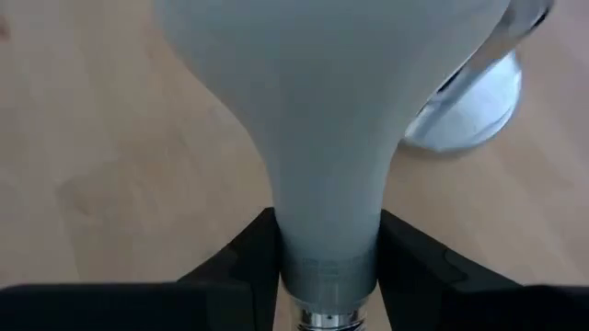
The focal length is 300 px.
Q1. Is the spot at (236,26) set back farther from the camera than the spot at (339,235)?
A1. no

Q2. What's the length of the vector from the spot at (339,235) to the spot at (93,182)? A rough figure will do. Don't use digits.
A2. eighteen centimetres

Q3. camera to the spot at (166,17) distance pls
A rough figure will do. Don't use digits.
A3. seven centimetres

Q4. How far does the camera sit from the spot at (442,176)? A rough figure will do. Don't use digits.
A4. eighteen centimetres

